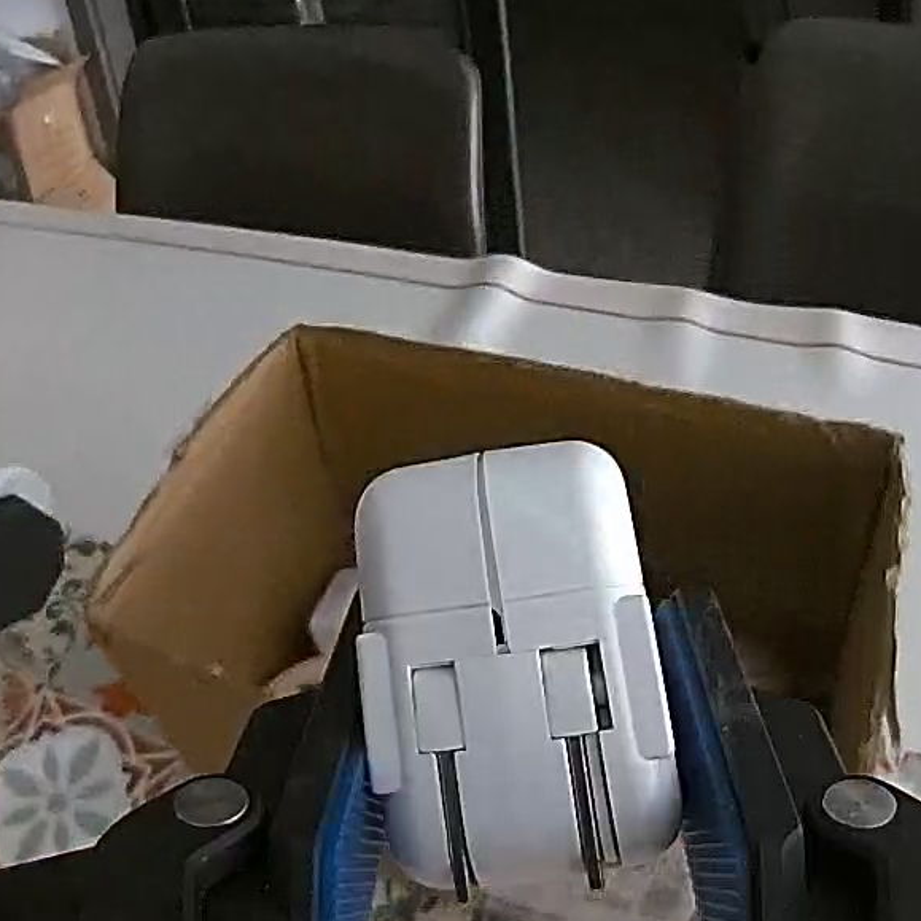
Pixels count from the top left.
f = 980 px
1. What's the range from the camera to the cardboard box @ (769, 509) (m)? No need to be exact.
0.34 metres
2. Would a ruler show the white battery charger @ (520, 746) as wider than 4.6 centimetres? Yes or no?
no
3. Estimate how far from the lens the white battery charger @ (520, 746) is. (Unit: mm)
83 millimetres
